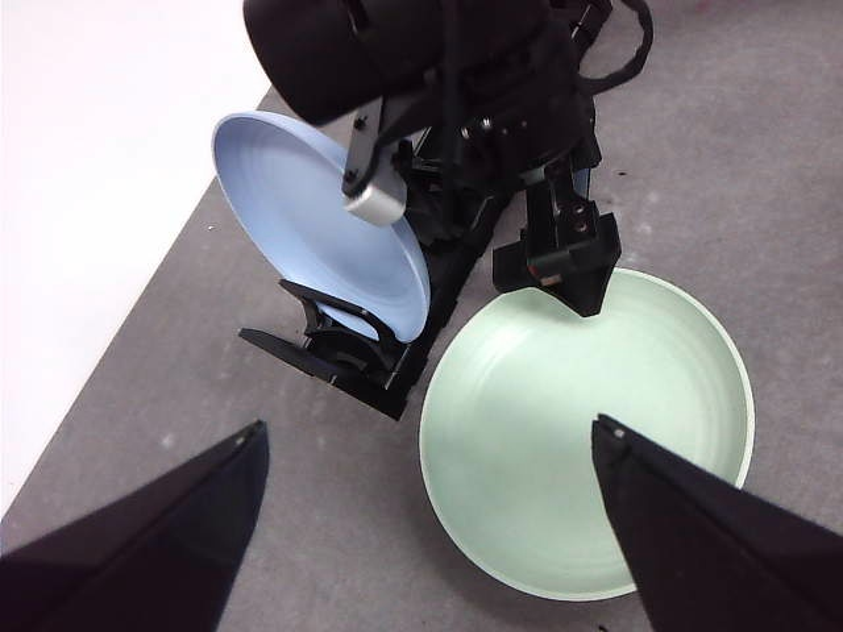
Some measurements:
State the distance between the gripper fingertips and the pale green plate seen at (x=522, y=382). Measure in mm.

That's about 275mm.

